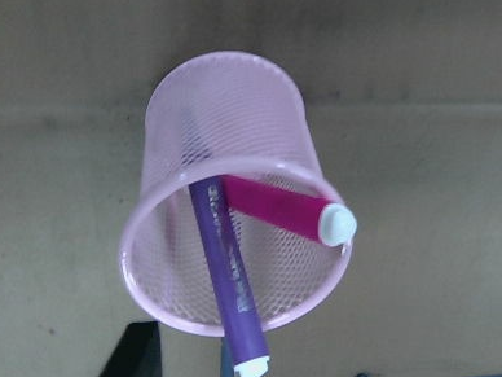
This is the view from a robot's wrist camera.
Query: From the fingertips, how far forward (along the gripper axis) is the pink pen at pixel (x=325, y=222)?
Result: 5.7 centimetres
